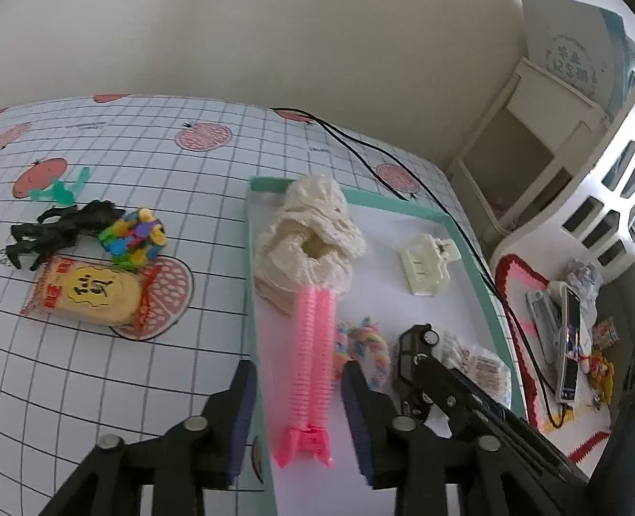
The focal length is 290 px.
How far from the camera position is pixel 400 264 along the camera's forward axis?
0.27 m

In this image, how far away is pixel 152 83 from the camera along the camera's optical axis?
390mm

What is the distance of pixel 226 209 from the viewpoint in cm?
24.6

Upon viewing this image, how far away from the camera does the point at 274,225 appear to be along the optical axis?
0.20 m

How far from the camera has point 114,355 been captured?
0.471 ft

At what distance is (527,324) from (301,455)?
0.36 meters

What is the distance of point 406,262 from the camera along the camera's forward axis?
269 mm

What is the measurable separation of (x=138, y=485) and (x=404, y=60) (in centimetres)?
56.7

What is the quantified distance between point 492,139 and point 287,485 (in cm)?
63.2

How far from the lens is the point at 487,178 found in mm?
554

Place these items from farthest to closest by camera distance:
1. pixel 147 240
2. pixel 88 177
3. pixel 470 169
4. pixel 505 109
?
pixel 470 169 > pixel 505 109 > pixel 88 177 > pixel 147 240

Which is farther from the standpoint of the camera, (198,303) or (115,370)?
(198,303)

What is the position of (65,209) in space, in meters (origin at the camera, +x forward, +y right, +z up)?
(0.163, -0.191, 0.045)

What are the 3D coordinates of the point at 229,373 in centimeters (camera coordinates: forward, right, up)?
(16.6, -5.4, -7.0)

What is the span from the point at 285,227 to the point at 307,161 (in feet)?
0.52

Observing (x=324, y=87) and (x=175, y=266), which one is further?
(x=324, y=87)

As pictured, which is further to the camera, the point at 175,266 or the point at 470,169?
the point at 470,169

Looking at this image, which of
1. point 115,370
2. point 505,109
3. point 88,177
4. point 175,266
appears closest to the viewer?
point 115,370

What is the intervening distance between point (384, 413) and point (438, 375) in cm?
8.3

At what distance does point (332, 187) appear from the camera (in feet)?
0.76

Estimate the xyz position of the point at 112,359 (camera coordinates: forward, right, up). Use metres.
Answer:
(0.141, -0.127, -0.059)

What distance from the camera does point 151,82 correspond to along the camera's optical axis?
1.274 ft

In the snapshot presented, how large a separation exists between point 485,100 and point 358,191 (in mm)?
413
